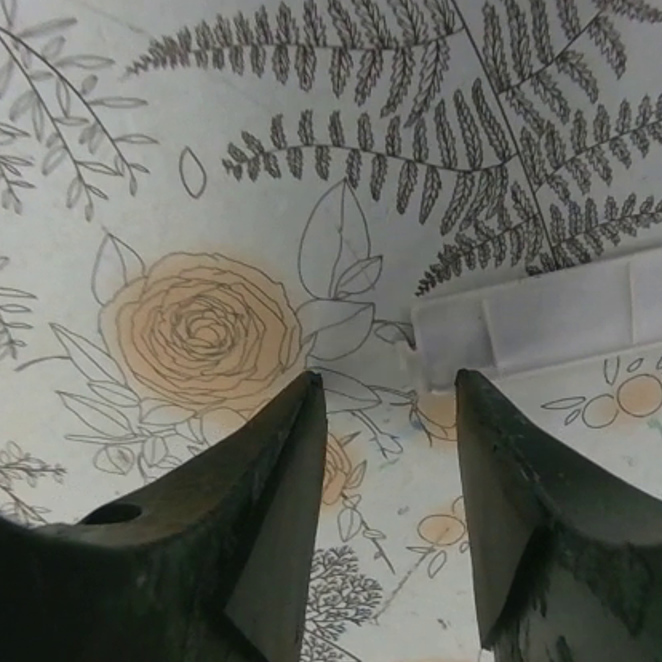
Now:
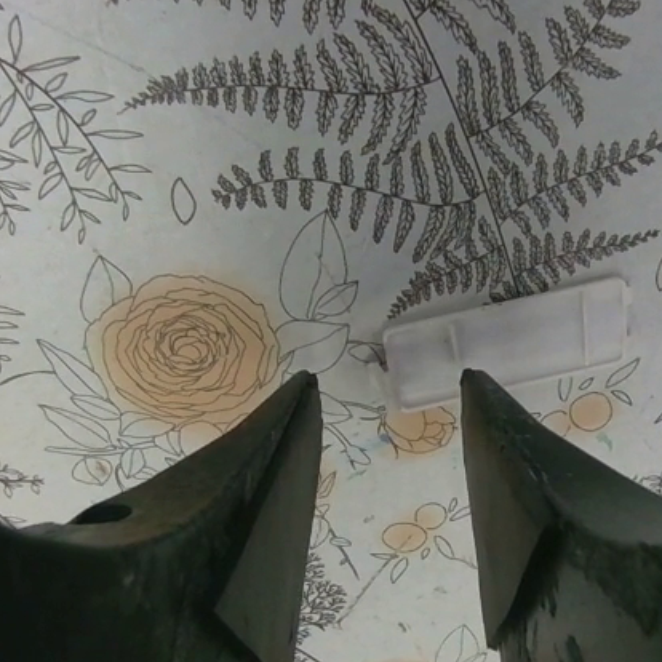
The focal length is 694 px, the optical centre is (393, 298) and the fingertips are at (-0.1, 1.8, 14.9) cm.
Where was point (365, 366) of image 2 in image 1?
[392, 348]
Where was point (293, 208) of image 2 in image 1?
[309, 178]
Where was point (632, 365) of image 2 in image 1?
out of view
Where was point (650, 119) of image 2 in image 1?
out of view
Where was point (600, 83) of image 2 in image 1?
[644, 28]
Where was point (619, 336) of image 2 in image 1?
out of view
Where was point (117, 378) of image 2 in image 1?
[134, 363]
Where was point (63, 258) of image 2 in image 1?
[71, 237]
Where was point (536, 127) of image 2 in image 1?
[573, 80]
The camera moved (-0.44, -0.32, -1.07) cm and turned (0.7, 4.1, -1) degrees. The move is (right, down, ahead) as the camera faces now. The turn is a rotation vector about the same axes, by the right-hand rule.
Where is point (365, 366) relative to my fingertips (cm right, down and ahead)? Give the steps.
In image 1: (392, 348)
Lens distortion: small
With the camera's turn undone = (392, 348) rotated by (-0.7, -4.1, 1) degrees = (341, 356)
Disparity in x = 341 - 365 = -24 px
Pixels from centre = 341 - 393 = -52 px
Depth = (focal length * move right - pixels from centre * move ahead) / disparity = (694 * (-0.44) - (-52) * (-1.07)) / (-24) = (-305.36 - 55.64) / (-24) = -361 / (-24) = 15.0 cm
Right of the camera = (x - centre x) * depth / focal length = (365 - 393) * 15.0 / 694 = -0.6 cm
Down from the camera = (y - centre y) * depth / focal length = (366 - 298) * 15.0 / 694 = 1.5 cm
From the fingertips = (right, down, depth) - fingertips = (-0.6, 1.5, 15.0) - (-0.1, 1.8, 14.9) = (-0.5, -0.3, 0.1) cm
Between the fingers? yes
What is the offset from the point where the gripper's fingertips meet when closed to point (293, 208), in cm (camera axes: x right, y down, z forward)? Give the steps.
In image 1: (309, 178)
Lens distortion: small
With the camera's turn undone = (309, 178) rotated by (-0.7, -4.1, 1) degrees = (260, 184)
Disparity in x = 260 - 293 = -33 px
Pixels from centre = 260 - 393 = -133 px
Depth = (focal length * move right - pixels from centre * move ahead) / disparity = (694 * (-0.44) - (-133) * (-1.07)) / (-33) = (-305.36 - 142.31) / (-33) = -447.67 / (-33) = 13.6 cm
Right of the camera = (x - centre x) * depth / focal length = (293 - 393) * 13.6 / 694 = -2.0 cm
Down from the camera = (y - centre y) * depth / focal length = (208 - 298) * 13.6 / 694 = -1.8 cm
From the fingertips = (right, down, depth) - fingertips = (-2.0, -1.8, 13.6) - (-0.1, 1.8, 14.9) = (-1.9, -3.6, -1.3) cm
Between the fingers? no
